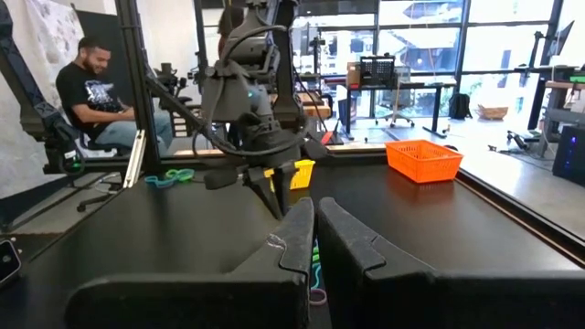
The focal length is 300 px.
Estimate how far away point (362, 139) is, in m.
3.329
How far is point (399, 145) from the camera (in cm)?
76.1
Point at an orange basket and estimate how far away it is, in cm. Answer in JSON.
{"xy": [425, 161], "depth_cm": 61.9}
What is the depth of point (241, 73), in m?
0.355
